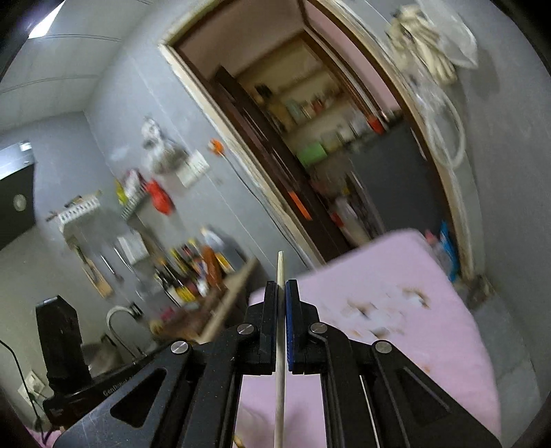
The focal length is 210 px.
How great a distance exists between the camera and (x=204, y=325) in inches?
24.74

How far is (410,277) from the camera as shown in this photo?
0.326 meters

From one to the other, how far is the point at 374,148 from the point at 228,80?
4.085 feet

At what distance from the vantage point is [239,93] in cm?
140.0

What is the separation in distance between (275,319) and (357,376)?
0.043 meters

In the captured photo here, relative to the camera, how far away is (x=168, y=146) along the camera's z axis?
0.775 metres

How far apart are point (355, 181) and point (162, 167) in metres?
1.153

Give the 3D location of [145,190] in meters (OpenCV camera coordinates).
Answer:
(-0.675, -0.218, 0.925)

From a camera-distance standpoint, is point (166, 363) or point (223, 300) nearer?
point (166, 363)

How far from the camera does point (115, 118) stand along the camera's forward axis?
2.734 feet

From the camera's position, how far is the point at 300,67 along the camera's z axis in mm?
1635

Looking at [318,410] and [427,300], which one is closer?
[318,410]

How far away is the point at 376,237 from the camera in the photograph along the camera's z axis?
1.769 m

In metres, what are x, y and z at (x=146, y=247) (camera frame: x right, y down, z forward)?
(-0.739, 0.084, 1.039)

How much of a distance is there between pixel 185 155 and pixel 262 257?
0.594 meters

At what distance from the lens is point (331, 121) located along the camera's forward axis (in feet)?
6.003

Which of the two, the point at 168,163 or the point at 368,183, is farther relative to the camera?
the point at 368,183

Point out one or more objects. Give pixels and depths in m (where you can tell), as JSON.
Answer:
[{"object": "pink flowered tablecloth", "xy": [406, 330], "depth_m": 0.246}, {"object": "pale wooden chopstick", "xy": [279, 372]}]
